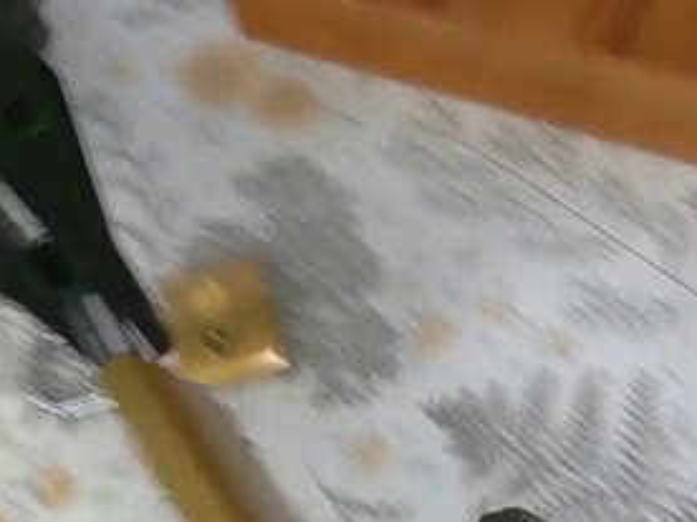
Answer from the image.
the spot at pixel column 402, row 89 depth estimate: 53.5 cm.
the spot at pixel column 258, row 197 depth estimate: 51.4 cm.
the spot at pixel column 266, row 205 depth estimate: 51.1 cm.
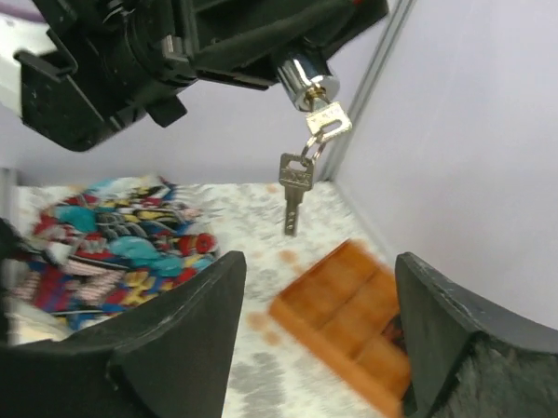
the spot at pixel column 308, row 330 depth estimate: 66.4 cm.
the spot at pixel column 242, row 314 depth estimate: 70.1 cm.
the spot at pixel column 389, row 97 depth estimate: 93.7 cm.
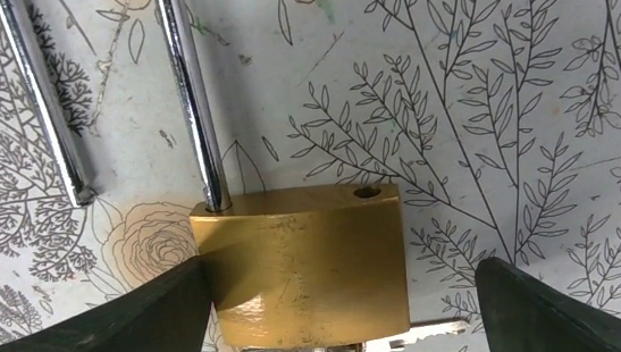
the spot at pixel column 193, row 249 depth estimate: 15.2 cm.
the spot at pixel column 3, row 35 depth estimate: 13.1 cm.
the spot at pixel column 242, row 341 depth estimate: 14.6 cm.
